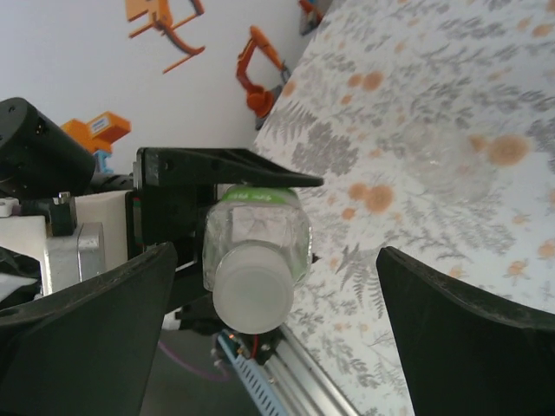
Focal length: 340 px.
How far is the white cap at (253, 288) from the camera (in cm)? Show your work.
Real size: about 3.5 cm
Opposite edges: (253, 244), (253, 333)
Apparent size = 333 - 244 = 89 px
Distance = focal length * real size / apparent size = 340 * 3.5 / 89 = 13.4 cm
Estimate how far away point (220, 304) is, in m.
0.135
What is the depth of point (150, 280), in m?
0.121
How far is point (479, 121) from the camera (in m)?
0.446
